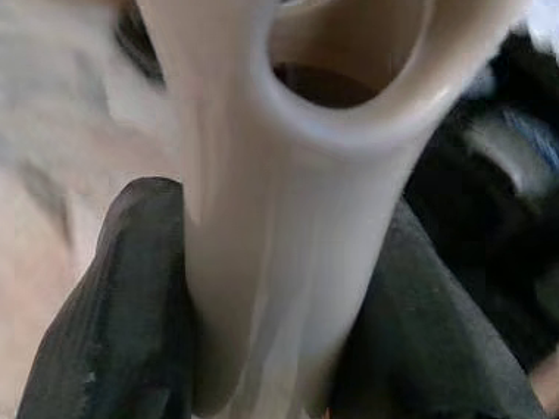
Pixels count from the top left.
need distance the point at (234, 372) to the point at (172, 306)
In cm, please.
1.4 cm
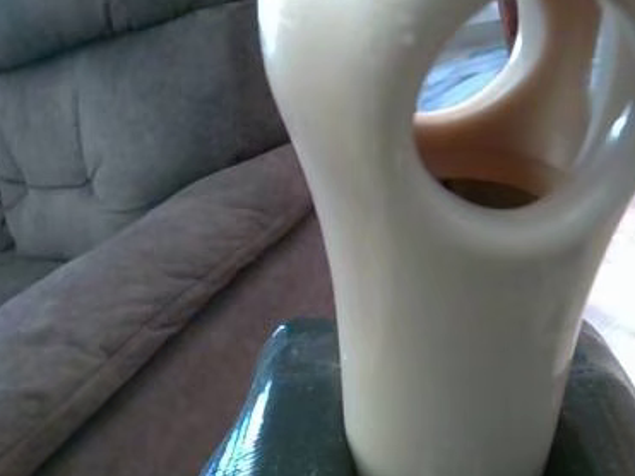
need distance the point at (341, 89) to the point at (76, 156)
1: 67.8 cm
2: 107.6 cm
2
